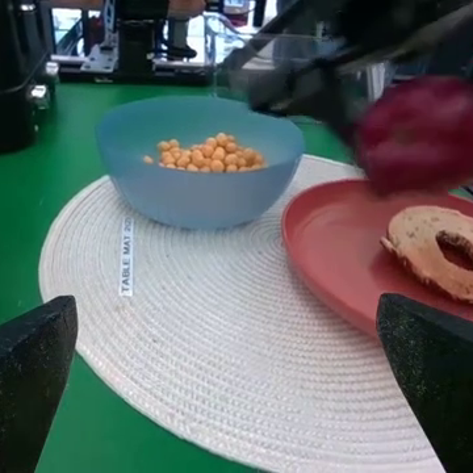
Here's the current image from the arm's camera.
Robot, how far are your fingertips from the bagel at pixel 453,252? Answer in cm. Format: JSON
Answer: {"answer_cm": 28.8}
